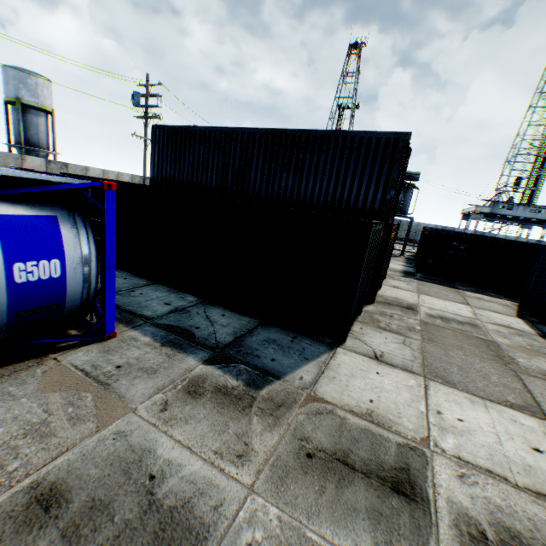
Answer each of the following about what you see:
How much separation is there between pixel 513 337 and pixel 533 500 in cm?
726

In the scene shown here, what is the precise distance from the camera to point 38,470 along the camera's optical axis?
2.91 meters

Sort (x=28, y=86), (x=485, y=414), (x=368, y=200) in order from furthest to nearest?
(x=28, y=86), (x=368, y=200), (x=485, y=414)

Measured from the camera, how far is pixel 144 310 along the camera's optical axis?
6.93 metres

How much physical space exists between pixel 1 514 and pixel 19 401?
1625 millimetres

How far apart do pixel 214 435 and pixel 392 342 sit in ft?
17.5

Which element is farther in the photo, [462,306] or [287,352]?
[462,306]

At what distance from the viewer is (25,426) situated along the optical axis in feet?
11.0

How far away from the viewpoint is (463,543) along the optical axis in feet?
9.31

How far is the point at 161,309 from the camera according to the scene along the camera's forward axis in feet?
23.4

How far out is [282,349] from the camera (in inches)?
239

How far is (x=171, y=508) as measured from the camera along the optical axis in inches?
108

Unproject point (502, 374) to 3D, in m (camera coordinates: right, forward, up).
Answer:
(5.41, 6.42, -2.40)

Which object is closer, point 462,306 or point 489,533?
point 489,533

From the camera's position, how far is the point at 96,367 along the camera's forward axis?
4.60m

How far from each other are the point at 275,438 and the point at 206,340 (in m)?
2.76

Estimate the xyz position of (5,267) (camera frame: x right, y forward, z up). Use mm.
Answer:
(-3685, 3762, 76)

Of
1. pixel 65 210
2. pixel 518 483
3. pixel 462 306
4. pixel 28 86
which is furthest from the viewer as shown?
pixel 28 86

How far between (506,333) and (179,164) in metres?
15.3

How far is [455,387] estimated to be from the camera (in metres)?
5.61

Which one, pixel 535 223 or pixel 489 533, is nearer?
pixel 489 533

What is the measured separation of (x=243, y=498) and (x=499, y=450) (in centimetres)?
396

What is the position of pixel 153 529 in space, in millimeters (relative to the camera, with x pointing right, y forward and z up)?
(-1116, 2561, -2405)
